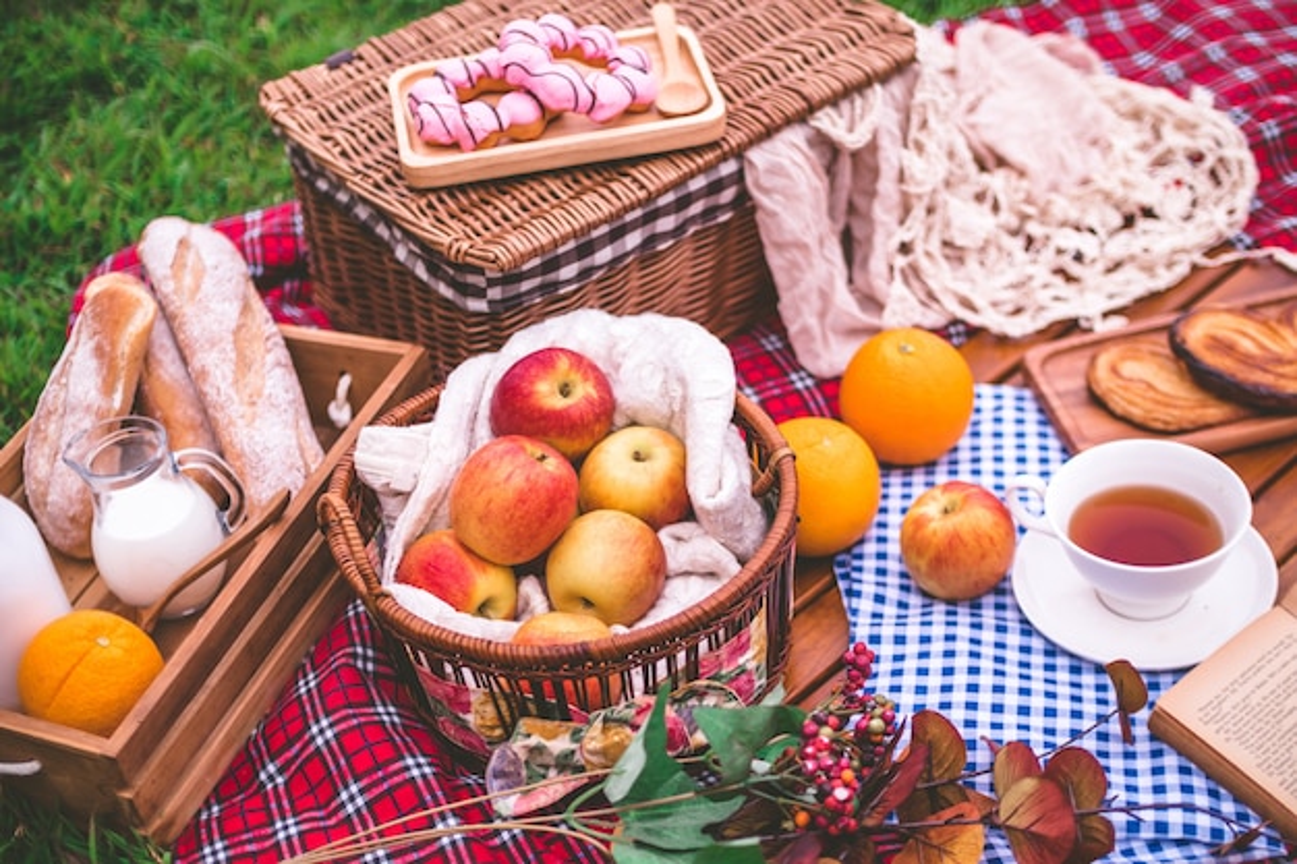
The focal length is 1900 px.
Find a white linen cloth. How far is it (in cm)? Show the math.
Pixel: (993, 193)
Edge pixels: (761, 231), (1250, 152)
Apparent size = √((1250 − 761)² + (231 − 152)²) = 495 px
Real size ≈ 39.8 cm
Depth = focal length × real size ÷ apparent size = 1900 × 39.8 ÷ 495 = 152.8 cm
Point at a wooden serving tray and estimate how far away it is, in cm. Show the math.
Pixel: (562, 131)
Edge pixels: (400, 152), (724, 102)
Apparent size = √((724 − 400)² + (152 − 102)²) = 328 px
Real size ≈ 22.9 cm
Depth = focal length × real size ÷ apparent size = 1900 × 22.9 ÷ 328 = 132.7 cm
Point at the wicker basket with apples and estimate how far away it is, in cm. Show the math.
Pixel: (568, 550)
Edge pixels: (340, 566), (792, 558)
Apparent size = √((792 − 340)² + (566 − 558)²) = 452 px
Real size ≈ 26.6 cm
Depth = focal length × real size ÷ apparent size = 1900 × 26.6 ÷ 452 = 111.8 cm
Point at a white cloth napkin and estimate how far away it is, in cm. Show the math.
Pixel: (643, 396)
Edge pixels: (361, 479), (738, 434)
Apparent size = √((738 − 361)² + (479 − 434)²) = 380 px
Real size ≈ 23.5 cm
Depth = focal length × real size ÷ apparent size = 1900 × 23.5 ÷ 380 = 117.5 cm
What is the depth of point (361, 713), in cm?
119.6
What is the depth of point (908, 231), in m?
1.516
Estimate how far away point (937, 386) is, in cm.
130.0
